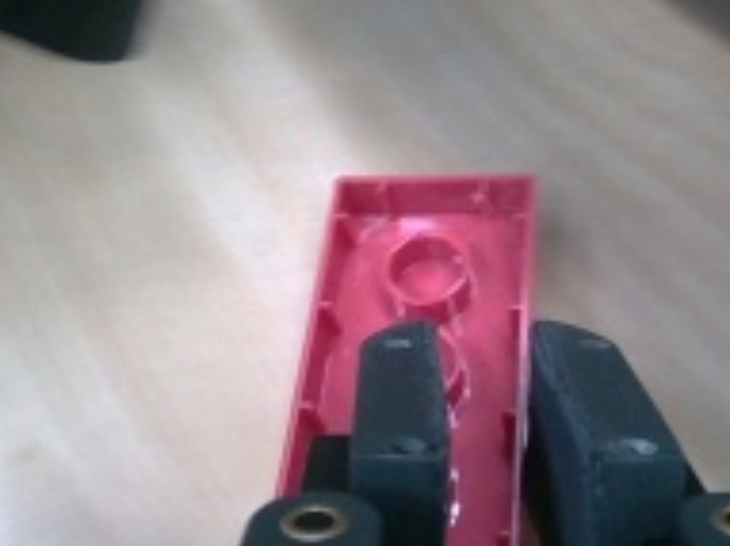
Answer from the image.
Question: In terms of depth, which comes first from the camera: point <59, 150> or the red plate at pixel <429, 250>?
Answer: The red plate at pixel <429, 250>

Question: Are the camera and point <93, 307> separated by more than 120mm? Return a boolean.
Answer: True

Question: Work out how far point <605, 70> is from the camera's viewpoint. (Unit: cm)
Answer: 15.5cm

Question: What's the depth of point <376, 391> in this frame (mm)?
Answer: 82mm

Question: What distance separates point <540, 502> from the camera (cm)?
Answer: 8.7cm

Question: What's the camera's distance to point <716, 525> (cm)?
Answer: 6.3cm

